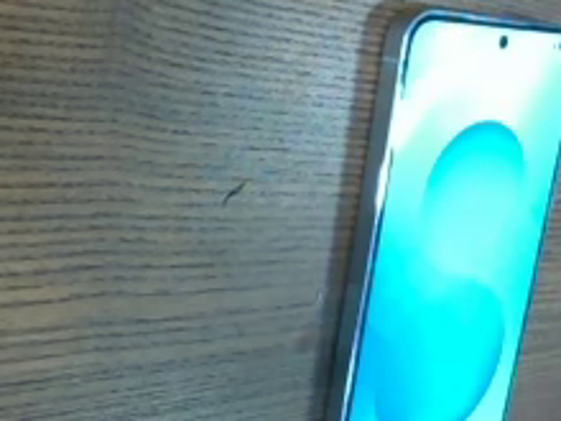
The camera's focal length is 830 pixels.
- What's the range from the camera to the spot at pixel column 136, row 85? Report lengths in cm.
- 16.0 cm
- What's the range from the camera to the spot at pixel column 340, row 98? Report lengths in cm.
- 19.4 cm
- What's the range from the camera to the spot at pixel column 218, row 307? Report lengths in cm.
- 18.9 cm
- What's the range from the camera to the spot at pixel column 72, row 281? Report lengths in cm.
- 16.3 cm
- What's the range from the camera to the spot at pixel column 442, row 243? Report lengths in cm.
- 21.9 cm
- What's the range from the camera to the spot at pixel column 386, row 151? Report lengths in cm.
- 19.9 cm
